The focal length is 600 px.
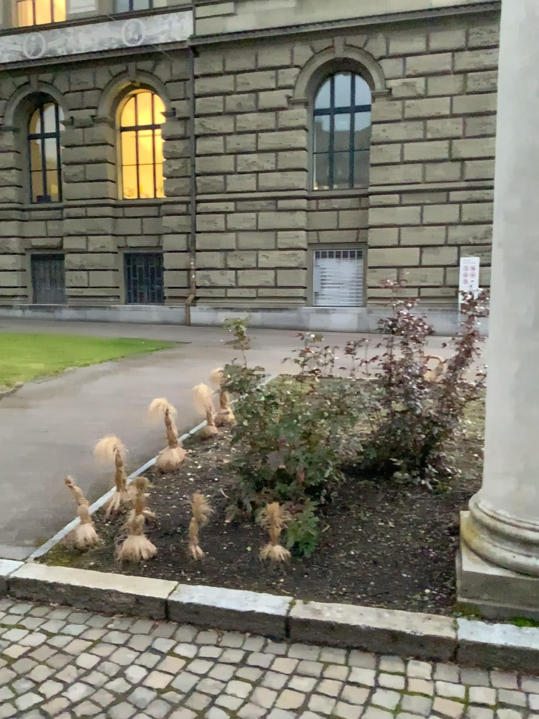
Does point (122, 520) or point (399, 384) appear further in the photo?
point (399, 384)

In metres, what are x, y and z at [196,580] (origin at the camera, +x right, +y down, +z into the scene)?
(-0.35, 1.06, 2.89)

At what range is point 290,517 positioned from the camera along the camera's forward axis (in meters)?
3.31

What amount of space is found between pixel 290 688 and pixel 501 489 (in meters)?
1.22

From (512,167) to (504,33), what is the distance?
0.55 meters

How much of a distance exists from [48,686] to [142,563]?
0.81 m

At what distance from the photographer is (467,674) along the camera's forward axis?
233 cm

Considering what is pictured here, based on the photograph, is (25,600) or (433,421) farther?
(433,421)

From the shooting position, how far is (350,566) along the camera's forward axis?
2956mm

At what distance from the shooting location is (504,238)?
2.54 meters

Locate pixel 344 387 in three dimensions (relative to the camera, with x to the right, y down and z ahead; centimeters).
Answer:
(43, 16, 344)

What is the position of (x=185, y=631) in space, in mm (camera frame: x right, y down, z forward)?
(-366, 1181, 2625)

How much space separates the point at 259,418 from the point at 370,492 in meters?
0.87

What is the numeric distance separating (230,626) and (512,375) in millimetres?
1624

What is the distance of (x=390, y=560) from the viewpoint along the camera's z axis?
118 inches

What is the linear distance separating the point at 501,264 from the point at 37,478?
3.47m

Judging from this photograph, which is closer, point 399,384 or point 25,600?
point 25,600

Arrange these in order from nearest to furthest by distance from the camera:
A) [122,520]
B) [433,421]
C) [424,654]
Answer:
[424,654], [122,520], [433,421]

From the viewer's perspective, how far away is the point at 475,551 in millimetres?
2652

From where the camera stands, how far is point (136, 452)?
4977 millimetres

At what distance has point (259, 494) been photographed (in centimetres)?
356

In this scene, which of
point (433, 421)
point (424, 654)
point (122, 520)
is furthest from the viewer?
point (433, 421)

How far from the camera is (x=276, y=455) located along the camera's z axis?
11.1 ft
